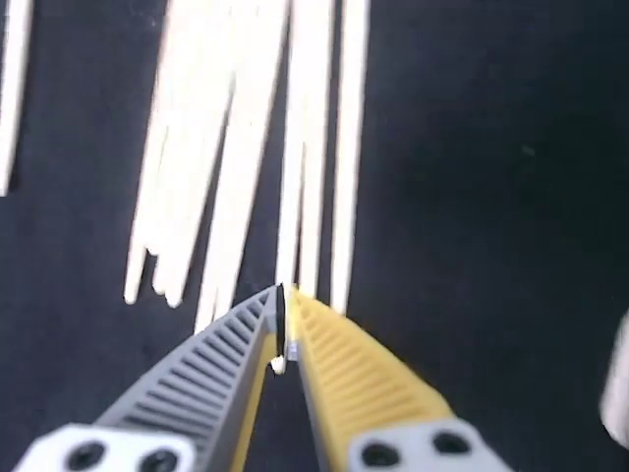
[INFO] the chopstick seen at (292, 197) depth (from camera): 0.164 meters
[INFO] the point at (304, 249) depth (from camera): 0.171 meters
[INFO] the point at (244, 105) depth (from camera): 0.155 meters
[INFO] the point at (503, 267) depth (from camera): 0.173 meters
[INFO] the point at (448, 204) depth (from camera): 0.166 meters
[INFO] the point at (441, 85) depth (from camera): 0.153 meters
